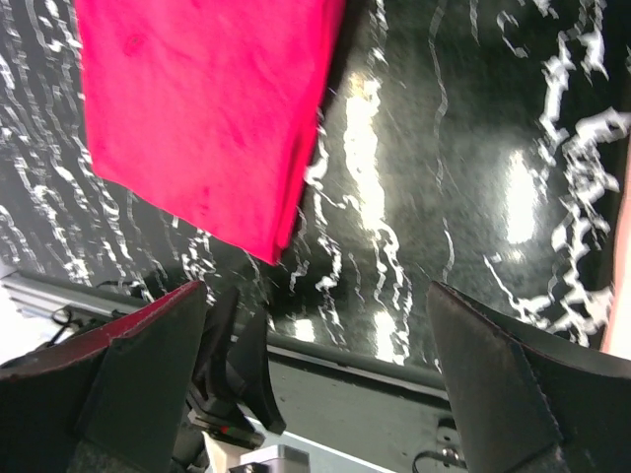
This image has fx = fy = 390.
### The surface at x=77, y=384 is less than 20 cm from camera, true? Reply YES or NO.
YES

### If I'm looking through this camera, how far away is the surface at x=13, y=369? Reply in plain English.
The picture puts the surface at x=13, y=369 at a depth of 7.0 cm.

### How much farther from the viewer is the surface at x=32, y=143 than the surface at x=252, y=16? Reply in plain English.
From the viewpoint, the surface at x=32, y=143 is farther than the surface at x=252, y=16 by approximately 22.1 cm.

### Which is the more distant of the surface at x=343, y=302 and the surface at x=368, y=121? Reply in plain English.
In this photo, of the surface at x=343, y=302 and the surface at x=368, y=121, the more distant one is the surface at x=343, y=302.

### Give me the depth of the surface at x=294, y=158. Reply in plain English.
The surface at x=294, y=158 has a depth from the camera of 28.5 cm.

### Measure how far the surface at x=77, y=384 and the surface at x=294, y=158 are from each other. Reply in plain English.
The real-world distance between the surface at x=77, y=384 and the surface at x=294, y=158 is approximately 23.3 cm.

